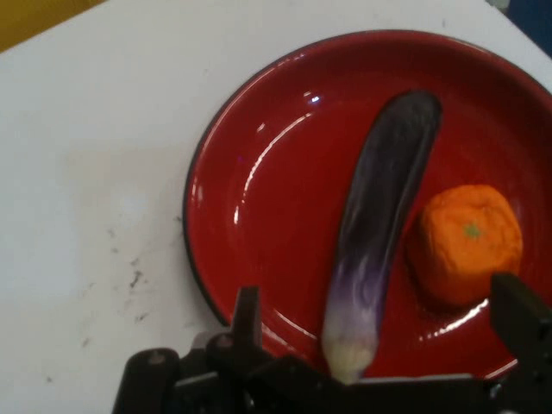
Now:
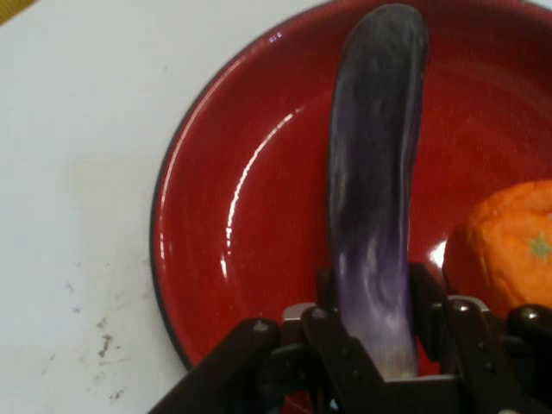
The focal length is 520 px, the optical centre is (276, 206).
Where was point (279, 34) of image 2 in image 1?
[302, 55]
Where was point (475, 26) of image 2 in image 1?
[453, 67]
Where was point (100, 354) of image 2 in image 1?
[131, 285]
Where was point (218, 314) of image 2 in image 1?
[229, 262]
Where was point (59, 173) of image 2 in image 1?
[110, 143]
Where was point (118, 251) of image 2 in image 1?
[153, 209]
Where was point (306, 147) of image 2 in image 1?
[311, 145]
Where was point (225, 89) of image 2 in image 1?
[253, 91]
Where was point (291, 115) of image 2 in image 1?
[302, 118]
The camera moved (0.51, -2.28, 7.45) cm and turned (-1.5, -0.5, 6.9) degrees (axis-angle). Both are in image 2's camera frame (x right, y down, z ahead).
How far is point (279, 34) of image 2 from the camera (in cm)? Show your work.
Same point in image 1: (302, 55)
Lens distortion: small
Without the rotation = (302, 55) rotated by (1.5, 0.5, -6.9) degrees = (287, 38)
Shift in x = 287 - 279 = 8 px, too small to triangulate
Estimated depth ≈ 28.0 cm
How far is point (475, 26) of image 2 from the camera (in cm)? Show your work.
Same point in image 1: (453, 67)
Lens distortion: small
Without the rotation = (453, 67) rotated by (1.5, 0.5, -6.9) degrees = (440, 31)
Shift in x = 440 - 475 = -35 px
Pixels from centre = 440 - 276 = 164 px
Depth = (focal length * move right - pixels from centre * move ahead) / shift = (520 * 0.51 - 164 * 7.45) / (-35) = (265.2 - 1221.8) / (-35) = -956.6 / (-35) = 27.3 cm
